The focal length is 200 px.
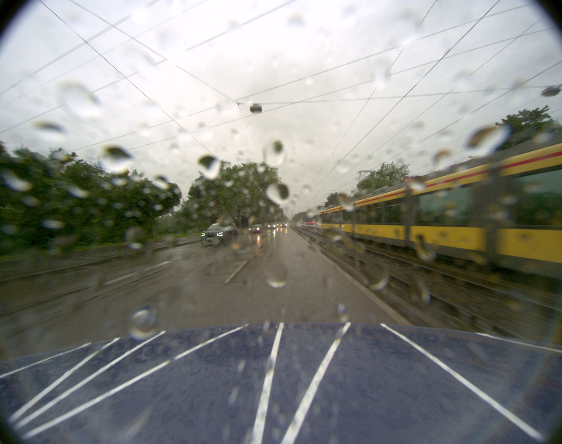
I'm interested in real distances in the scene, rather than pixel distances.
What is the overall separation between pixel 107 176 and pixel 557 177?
2338cm

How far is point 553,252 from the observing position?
3910 millimetres

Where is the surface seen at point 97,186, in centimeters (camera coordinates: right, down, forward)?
(-1439, -291, 1534)

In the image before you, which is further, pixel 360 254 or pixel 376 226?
pixel 376 226

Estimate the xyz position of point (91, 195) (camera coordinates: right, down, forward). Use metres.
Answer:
(-11.84, -1.78, 12.26)

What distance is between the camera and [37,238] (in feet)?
48.3

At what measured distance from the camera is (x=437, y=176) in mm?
7272

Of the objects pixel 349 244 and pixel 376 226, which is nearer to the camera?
pixel 376 226

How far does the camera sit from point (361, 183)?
4713 centimetres

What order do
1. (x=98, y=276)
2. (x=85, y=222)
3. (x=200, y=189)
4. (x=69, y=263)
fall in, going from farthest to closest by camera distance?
(x=200, y=189) > (x=85, y=222) > (x=69, y=263) > (x=98, y=276)

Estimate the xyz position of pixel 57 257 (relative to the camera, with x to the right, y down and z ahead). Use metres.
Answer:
(-10.93, 1.60, 9.61)

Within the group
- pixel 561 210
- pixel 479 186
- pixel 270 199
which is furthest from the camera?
pixel 270 199

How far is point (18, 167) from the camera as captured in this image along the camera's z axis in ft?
24.2

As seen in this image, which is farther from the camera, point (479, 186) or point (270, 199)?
point (270, 199)

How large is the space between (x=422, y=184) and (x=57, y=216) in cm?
1751

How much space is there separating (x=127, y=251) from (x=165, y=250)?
205 cm

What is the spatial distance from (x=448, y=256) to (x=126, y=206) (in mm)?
19590

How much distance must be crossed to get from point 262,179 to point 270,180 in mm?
2467

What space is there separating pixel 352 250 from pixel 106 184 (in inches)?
776

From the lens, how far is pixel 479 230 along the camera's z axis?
5402mm

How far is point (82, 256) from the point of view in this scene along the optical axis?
1000cm

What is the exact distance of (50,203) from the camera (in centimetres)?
991

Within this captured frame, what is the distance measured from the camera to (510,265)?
466 centimetres
